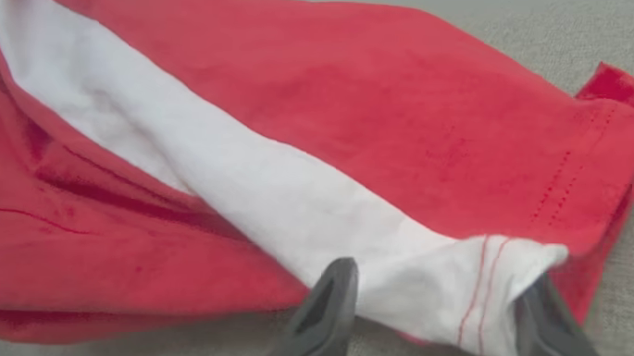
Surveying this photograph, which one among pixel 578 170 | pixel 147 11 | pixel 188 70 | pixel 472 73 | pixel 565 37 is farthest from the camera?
pixel 565 37

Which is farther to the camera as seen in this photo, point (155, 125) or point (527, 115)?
point (155, 125)

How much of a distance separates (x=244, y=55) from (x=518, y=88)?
0.10 meters

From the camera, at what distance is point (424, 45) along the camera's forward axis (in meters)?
0.17

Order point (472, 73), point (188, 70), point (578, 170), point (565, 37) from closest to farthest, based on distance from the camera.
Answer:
point (578, 170) → point (472, 73) → point (188, 70) → point (565, 37)

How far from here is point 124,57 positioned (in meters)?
0.20

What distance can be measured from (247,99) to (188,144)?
2.5cm

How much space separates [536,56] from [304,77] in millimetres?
144

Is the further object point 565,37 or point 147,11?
point 565,37

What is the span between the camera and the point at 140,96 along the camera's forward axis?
0.597 feet

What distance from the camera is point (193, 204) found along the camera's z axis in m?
0.16

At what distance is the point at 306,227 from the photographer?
142 mm

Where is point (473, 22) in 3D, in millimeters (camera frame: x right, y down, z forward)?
(106, -107, 309)

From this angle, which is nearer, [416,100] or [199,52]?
[416,100]

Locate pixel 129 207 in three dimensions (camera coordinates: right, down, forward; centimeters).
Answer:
(-6.3, 1.1, 17.6)

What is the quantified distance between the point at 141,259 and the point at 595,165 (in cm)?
14.4

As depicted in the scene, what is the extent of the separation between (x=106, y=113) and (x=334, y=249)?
0.10 meters

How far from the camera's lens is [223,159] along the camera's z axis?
15.8 cm

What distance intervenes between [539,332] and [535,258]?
0.058 ft

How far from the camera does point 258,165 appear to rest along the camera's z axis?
0.15 metres

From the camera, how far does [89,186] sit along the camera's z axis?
0.590ft

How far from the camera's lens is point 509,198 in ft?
0.42

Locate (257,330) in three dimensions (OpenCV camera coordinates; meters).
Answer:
(-0.021, 0.054, 0.165)
